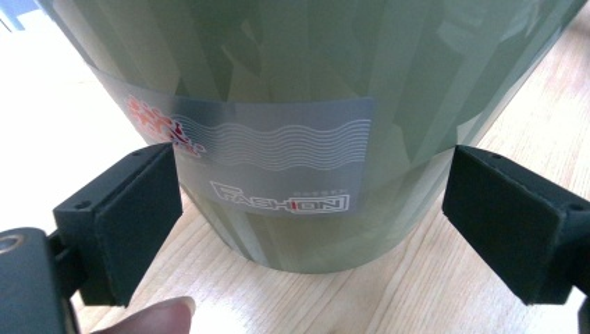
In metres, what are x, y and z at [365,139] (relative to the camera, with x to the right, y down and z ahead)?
(0.020, -0.007, 0.084)

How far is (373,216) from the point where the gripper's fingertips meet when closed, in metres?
0.039

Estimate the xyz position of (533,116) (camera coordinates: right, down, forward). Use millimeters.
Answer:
(191, -41, 239)

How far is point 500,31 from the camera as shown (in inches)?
2.64

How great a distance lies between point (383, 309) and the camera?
0.155 meters

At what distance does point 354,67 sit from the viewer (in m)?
0.066

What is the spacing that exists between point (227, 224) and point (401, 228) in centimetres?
8.6

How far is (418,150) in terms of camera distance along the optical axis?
0.093m

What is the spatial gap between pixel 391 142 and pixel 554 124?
226 mm

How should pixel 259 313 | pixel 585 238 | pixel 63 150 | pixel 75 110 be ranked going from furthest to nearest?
pixel 75 110
pixel 63 150
pixel 259 313
pixel 585 238

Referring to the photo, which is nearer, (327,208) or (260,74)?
(260,74)

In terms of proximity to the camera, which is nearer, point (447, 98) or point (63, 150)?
point (447, 98)

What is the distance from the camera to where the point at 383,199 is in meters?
0.114

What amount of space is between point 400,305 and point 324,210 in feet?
0.276

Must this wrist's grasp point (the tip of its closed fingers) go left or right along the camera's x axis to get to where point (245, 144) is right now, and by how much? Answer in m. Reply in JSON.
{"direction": "left", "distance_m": 0.018}

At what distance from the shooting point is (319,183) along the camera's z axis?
9.6cm

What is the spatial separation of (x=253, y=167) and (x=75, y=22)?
2.26 inches

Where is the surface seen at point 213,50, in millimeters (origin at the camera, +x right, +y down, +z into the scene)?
(-17, -25, 64)

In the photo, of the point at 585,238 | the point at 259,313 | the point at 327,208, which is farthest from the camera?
the point at 259,313

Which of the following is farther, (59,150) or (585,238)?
(59,150)

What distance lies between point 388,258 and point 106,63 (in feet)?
0.525

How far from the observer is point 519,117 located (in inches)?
9.43

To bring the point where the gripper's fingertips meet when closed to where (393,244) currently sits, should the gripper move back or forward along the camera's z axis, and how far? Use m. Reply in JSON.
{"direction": "forward", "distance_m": 0.060}

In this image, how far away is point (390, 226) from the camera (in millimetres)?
139

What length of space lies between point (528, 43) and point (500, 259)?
5.5cm

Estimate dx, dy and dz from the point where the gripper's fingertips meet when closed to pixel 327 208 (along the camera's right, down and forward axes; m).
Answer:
(0.007, 0.019, 0.001)

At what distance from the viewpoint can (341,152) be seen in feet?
0.282
